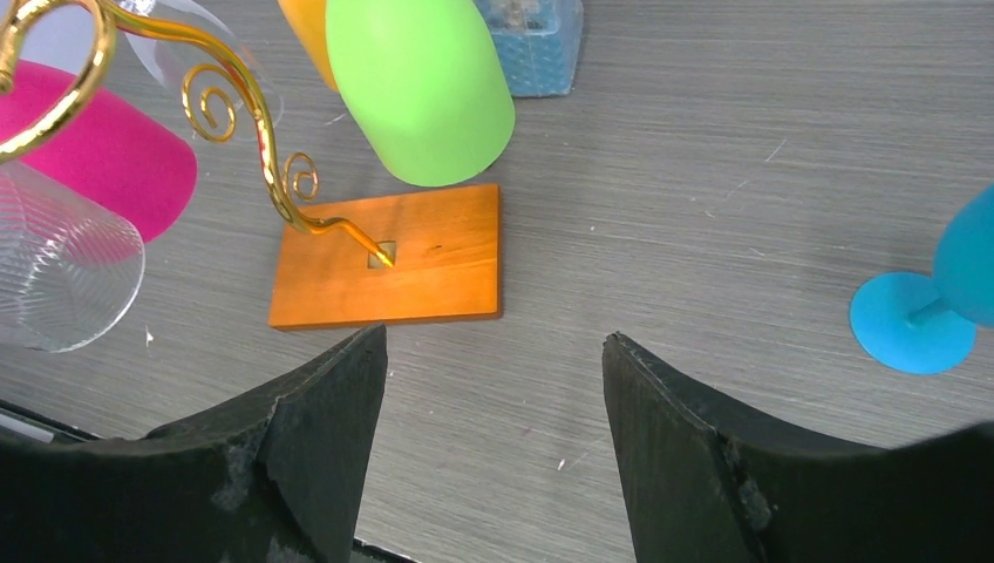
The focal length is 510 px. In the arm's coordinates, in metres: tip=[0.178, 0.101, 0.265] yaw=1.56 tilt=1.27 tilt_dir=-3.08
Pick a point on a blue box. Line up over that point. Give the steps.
Blue box: at (536, 26)
Going straight down, the gripper lands at: (577, 429)
Gap right in the image: about -0.009 m
Gap up in the image: about 0.330 m
Image right, in the arm's axes = (cos(yaw), sin(yaw)) = (cos(1.56), sin(1.56)) = (0.011, 1.000)
Image up, in the arm's axes = (-sin(yaw), cos(yaw)) = (-1.000, 0.011)
Move = gap right * image right + gap up * image up = -0.009 * (0.011, 1.000) + 0.330 * (-1.000, 0.011) = (-0.330, -0.005) m
Goal = tip + move = (0.178, 0.101) + (-0.330, -0.005) = (-0.152, 0.096) m
Length of the move = sqrt((-0.330)^2 + (-0.005)^2) = 0.330 m
Already lined up (within 0.02 m)? 0.330 >= 0.02, so no
